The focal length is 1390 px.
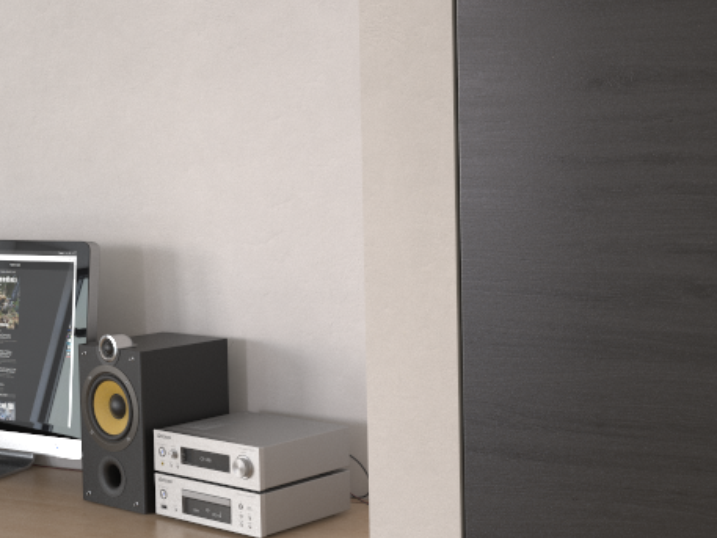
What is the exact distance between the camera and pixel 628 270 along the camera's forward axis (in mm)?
1998

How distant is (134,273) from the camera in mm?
3052

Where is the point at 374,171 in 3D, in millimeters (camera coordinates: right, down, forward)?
(23, -149, 2141)

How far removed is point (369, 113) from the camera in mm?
2137

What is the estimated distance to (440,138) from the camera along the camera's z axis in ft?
6.87

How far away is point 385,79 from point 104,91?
111 centimetres

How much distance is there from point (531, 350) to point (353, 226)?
0.83 m

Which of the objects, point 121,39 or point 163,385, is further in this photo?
point 121,39

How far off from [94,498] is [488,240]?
1.17m

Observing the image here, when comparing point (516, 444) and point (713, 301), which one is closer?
point (713, 301)

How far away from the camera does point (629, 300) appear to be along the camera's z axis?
6.56 ft

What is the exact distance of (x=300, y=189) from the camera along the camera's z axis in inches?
113

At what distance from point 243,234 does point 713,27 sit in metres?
1.26

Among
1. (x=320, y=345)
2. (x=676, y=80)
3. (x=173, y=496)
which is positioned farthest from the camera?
(x=320, y=345)

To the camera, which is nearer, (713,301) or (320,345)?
(713,301)

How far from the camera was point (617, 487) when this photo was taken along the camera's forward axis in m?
2.03

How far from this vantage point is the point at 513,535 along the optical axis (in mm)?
2101

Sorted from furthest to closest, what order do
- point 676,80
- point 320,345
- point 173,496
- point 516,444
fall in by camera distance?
point 320,345, point 173,496, point 516,444, point 676,80

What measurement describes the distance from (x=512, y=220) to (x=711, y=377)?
353 millimetres

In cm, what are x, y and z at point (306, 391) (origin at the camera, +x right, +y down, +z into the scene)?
(-11, 25, 290)

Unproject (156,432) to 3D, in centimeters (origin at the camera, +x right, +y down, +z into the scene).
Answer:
(-40, 32, 271)

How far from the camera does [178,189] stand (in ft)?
9.80

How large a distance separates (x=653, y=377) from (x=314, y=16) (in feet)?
3.84
